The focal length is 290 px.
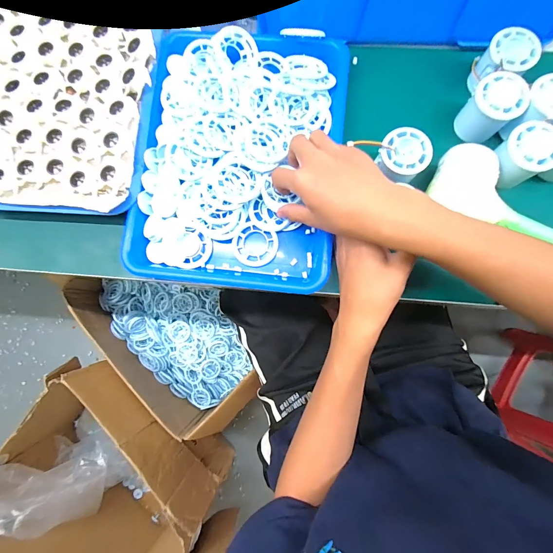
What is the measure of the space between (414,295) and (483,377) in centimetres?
27.1

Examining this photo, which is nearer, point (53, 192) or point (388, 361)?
point (53, 192)

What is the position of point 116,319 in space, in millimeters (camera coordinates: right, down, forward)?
(-448, 120, 812)

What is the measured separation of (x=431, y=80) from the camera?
403 mm

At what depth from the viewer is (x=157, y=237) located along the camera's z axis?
363 millimetres

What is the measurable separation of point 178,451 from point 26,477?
0.36 metres

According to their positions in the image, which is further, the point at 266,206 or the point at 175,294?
the point at 175,294

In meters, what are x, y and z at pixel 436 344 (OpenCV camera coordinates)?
(0.294, 0.125, 0.532)

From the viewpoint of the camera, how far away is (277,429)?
1.707 ft

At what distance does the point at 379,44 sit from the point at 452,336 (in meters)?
0.49

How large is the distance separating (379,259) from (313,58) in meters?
0.29

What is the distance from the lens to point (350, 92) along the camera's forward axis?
0.40 meters

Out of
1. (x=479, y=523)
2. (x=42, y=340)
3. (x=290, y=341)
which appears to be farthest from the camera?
(x=42, y=340)

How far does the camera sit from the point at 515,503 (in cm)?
22.1

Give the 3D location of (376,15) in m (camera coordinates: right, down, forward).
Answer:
(0.126, -0.330, 0.367)

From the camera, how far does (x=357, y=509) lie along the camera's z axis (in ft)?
0.92

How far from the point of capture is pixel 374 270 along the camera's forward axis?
0.975 ft

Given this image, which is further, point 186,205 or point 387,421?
point 387,421

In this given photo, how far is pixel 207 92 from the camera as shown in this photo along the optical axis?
36.7 cm

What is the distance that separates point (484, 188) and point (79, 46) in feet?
1.75

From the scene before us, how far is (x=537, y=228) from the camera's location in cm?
32.1

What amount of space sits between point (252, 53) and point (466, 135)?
0.30 meters

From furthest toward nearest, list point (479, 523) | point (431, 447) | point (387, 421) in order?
point (387, 421) → point (431, 447) → point (479, 523)
